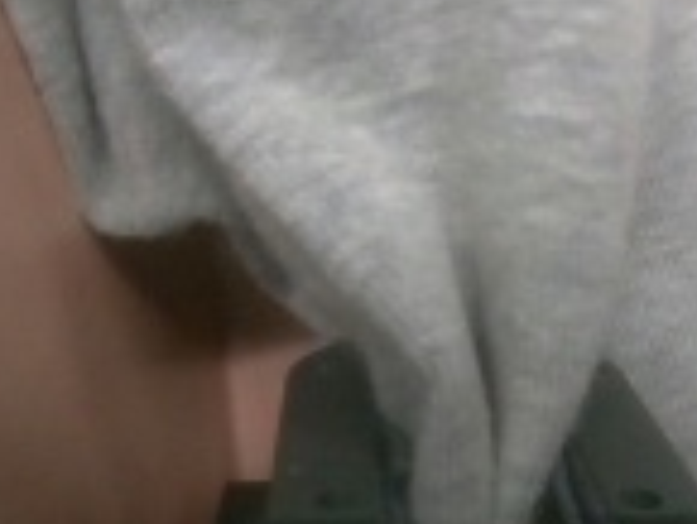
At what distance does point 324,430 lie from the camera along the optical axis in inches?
3.56

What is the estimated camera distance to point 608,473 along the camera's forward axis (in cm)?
8.2

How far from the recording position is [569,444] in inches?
3.45

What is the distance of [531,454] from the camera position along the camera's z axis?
86mm

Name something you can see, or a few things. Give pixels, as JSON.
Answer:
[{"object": "pink basket wall", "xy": [26, 487]}]
